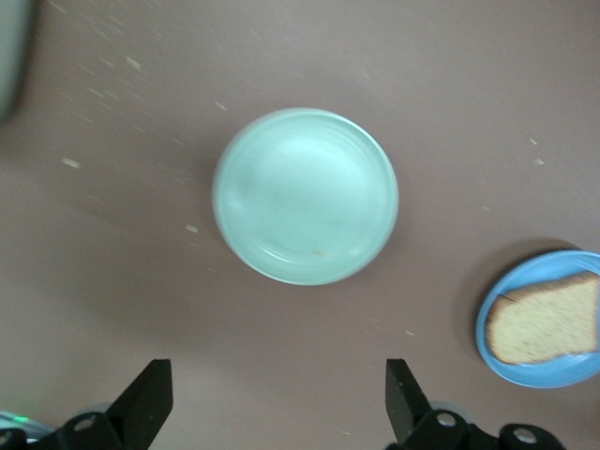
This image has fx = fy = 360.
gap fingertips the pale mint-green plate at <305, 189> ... 27.5 cm
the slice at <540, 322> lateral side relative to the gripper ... right
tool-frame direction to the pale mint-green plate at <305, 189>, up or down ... up
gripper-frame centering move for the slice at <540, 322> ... 30.8 cm to the right, 8.1 cm down
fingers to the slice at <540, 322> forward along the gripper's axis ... 28.3 cm
